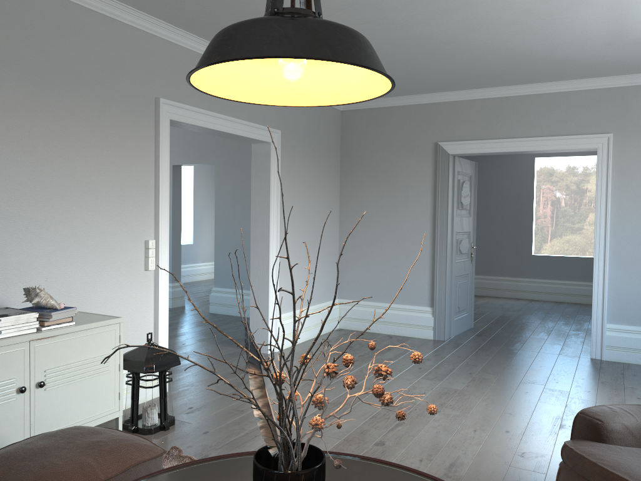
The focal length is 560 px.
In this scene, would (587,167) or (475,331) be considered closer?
(475,331)

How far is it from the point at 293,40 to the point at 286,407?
856mm

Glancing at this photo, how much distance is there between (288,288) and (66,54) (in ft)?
10.3

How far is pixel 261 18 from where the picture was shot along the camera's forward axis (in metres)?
1.18

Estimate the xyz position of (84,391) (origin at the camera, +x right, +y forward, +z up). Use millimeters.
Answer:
(-1262, 2964, -826)

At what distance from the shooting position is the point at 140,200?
3.96 metres

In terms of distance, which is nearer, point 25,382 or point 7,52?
point 25,382

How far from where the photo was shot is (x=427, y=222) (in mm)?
6266

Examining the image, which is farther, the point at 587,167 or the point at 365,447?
the point at 587,167

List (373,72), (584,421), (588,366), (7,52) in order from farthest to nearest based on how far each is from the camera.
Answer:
(588,366), (7,52), (584,421), (373,72)

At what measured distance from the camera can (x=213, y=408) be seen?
3880 mm

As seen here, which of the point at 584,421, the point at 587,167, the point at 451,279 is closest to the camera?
the point at 584,421

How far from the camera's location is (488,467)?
9.92 ft

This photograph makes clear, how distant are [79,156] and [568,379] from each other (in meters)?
4.22

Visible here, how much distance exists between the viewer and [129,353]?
3.47 m

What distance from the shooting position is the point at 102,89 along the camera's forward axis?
3638 mm

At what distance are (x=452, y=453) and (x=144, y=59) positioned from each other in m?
3.30

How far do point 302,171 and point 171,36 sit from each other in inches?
86.4

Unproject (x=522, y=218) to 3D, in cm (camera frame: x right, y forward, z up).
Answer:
(350, 961, 32)

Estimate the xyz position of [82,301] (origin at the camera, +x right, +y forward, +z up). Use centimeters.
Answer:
(-152, 356, -41)

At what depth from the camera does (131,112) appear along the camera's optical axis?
3859 mm

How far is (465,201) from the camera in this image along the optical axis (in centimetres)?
656

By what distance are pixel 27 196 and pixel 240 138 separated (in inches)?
89.4
